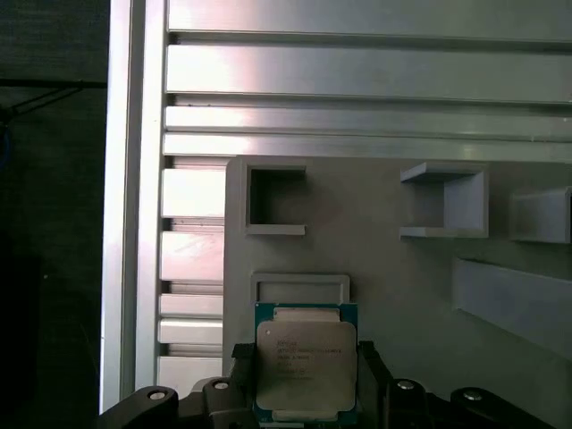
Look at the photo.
Of pixel column 290, row 416 and pixel column 298, row 136, the more remote from the camera is pixel column 298, row 136.
In camera coordinates, pixel column 68, row 180 has a depth of 106.4 cm.
Weighing pixel column 455, row 248 against pixel column 281, row 314 for camera distance, the nearer is pixel column 281, row 314.
